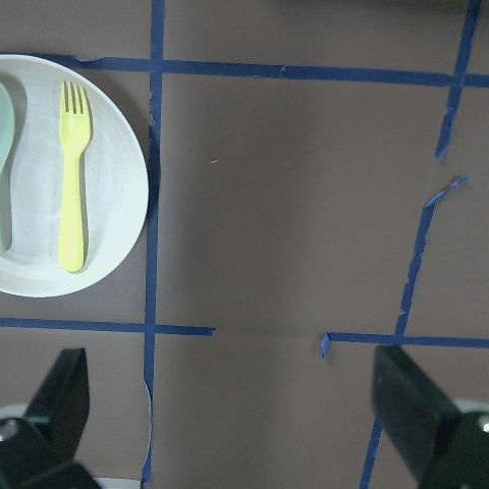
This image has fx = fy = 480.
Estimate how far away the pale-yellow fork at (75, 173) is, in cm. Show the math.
Physical span ≈ 15.8 cm
Edge pixels: (74, 272), (76, 84)
Apparent span = √((76 − 74)² + (272 − 84)²) = 188 px
Distance = focal length × physical span / apparent span = 480 × 15.8 / 188 = 40.3 cm
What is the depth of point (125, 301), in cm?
45.0
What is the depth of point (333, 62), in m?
0.373
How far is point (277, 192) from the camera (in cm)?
40.9
